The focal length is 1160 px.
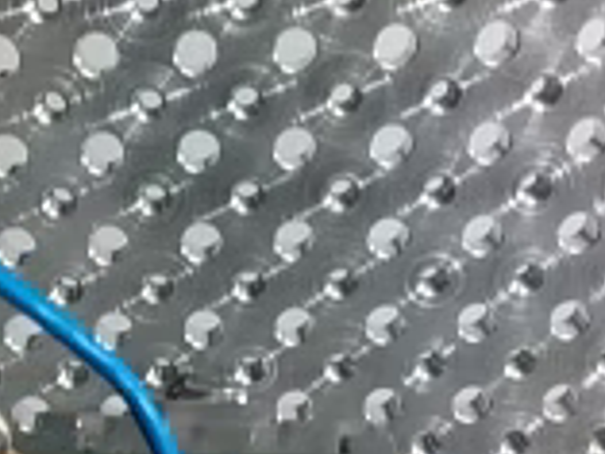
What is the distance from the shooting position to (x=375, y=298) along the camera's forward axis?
24.9 cm

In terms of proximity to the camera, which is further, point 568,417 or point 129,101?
point 568,417

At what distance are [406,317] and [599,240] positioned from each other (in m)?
0.042

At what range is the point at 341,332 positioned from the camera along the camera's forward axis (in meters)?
0.251

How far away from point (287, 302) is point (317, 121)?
0.128 ft

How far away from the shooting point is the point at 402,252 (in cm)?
24.6

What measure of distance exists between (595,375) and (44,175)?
12.6 centimetres

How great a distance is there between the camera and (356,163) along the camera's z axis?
0.787 ft

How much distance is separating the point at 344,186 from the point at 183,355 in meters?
0.050

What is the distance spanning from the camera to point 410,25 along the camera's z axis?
0.233 meters

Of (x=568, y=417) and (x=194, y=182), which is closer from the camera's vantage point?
(x=194, y=182)

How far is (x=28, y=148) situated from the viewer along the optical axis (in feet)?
0.765

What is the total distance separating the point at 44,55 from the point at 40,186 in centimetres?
2.6

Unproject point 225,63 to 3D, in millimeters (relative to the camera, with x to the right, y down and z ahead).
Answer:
(-15, -32, 232)

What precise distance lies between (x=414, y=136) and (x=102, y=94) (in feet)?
0.208

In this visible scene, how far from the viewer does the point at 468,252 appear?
248mm

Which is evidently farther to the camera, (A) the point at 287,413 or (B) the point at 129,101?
(A) the point at 287,413

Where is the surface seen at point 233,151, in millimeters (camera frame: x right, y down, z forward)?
(-14, -15, 237)

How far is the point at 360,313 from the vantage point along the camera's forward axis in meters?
0.249

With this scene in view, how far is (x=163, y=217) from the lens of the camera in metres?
0.240

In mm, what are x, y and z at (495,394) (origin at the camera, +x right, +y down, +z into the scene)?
(42, 37, 258)
